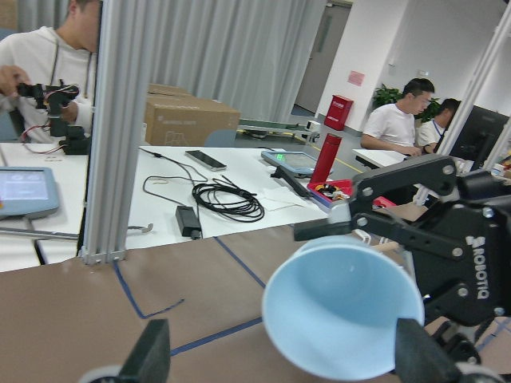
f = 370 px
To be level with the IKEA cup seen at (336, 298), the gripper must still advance 8 cm.
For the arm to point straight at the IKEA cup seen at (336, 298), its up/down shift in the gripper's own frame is 2 cm down.
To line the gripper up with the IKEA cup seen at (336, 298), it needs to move 4 cm right.
